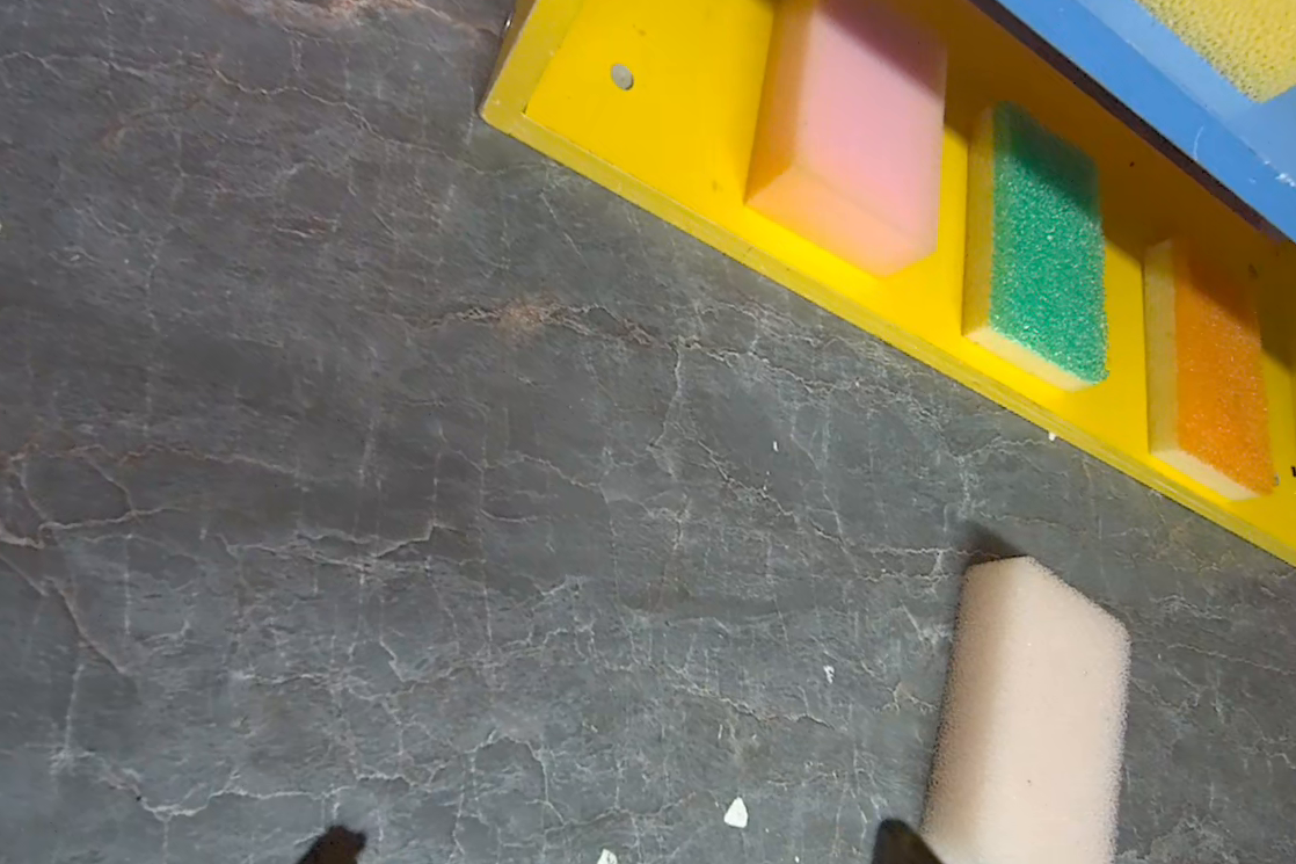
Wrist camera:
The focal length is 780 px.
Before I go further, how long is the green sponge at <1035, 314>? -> 4.6 inches
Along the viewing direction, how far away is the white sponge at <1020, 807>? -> 11.0 inches
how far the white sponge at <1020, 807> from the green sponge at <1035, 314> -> 7.4 inches
